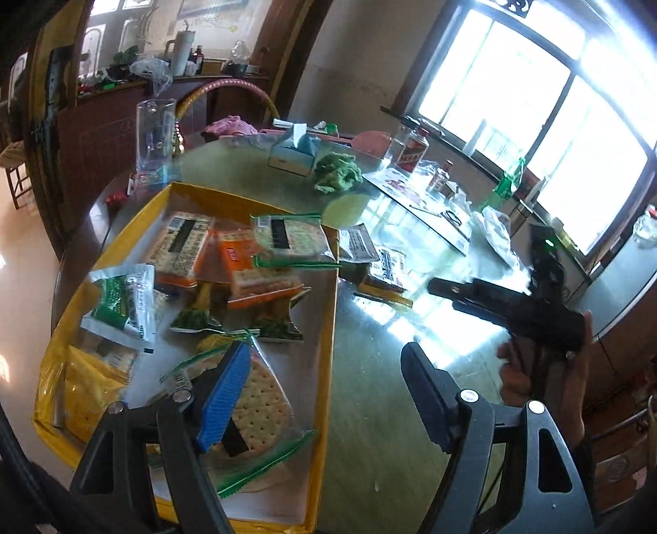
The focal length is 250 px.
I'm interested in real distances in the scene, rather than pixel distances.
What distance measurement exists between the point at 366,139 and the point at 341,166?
0.355 m

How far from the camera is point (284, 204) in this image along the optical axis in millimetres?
396

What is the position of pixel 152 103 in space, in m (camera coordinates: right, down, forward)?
(-0.313, -0.312, 0.291)

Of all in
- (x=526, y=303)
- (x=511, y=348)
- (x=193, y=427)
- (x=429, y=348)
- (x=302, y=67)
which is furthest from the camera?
(x=302, y=67)

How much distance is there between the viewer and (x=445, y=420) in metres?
0.066

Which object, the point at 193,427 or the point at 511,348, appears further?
the point at 511,348

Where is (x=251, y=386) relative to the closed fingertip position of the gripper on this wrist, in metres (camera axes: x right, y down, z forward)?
(-0.049, 0.037, 0.021)

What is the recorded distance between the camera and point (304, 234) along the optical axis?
254 mm

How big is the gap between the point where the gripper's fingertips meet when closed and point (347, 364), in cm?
16.2

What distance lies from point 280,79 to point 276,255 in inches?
69.53

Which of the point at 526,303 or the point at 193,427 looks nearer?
the point at 193,427

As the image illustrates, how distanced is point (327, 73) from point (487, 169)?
132.9cm

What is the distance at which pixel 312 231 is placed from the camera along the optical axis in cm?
26.2

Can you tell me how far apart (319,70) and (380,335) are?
1972 millimetres

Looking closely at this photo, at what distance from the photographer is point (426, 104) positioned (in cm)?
133.6

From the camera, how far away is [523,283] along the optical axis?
1.948ft

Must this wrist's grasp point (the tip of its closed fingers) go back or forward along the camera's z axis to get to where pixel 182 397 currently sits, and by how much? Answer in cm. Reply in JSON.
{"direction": "back", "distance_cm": 6.1}

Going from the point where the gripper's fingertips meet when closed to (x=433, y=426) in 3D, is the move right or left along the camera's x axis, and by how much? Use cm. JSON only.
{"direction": "right", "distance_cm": 3.8}

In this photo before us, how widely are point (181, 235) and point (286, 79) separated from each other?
1784 millimetres

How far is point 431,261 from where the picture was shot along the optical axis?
0.445 metres

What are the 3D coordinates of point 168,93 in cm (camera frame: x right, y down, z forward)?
(-74.8, -87.2, 78.0)

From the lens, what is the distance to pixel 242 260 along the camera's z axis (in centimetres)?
22.7

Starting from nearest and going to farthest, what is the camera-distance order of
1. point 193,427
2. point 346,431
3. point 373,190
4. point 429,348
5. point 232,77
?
1. point 193,427
2. point 346,431
3. point 429,348
4. point 373,190
5. point 232,77

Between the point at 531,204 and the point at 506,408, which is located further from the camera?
the point at 531,204

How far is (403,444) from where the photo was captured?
22.9 centimetres

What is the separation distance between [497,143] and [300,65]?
144.2 cm

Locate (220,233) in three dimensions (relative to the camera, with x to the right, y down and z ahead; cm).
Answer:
(-11.9, -5.0, 26.5)
